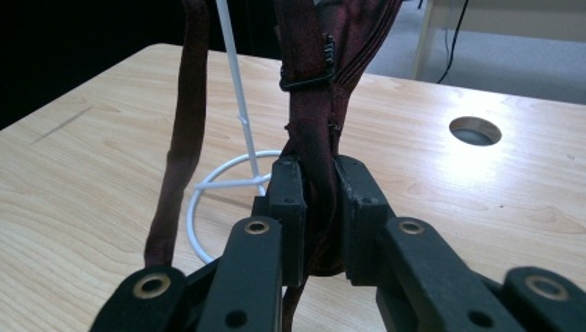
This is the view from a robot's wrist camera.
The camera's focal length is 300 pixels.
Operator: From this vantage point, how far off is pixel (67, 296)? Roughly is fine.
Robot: Around 22 centimetres
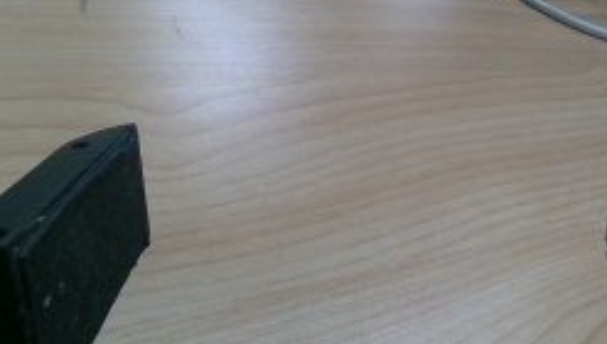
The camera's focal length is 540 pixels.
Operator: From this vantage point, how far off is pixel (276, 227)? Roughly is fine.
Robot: Around 16 centimetres
